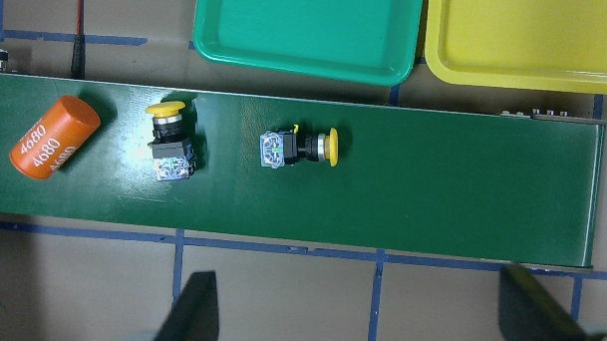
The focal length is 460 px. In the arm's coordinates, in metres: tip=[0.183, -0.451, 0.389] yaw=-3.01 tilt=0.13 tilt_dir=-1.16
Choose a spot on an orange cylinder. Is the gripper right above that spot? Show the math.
Orange cylinder: at (70, 122)
Spot straight below the gripper: (345, 171)
Error right in the image ≈ -0.274 m
Error up in the image ≈ 0.056 m
Image right, in the arm's axes = (cos(yaw), sin(yaw)) = (cos(-3.01), sin(-3.01)) = (-0.991, -0.131)
Image up, in the arm's axes = (-sin(yaw), cos(yaw)) = (0.131, -0.991)
Move = error right × image right + error up × image up = -0.274 × (-0.991, -0.131) + 0.056 × (0.131, -0.991) = (0.279, -0.020) m
Goal = tip + move = (0.183, -0.451) + (0.279, -0.020) = (0.462, -0.471) m
Length of the move = √(0.279² + (-0.020)²) = 0.280 m
Lined up (within 0.02 m)? 0.280 ≥ 0.02, so no
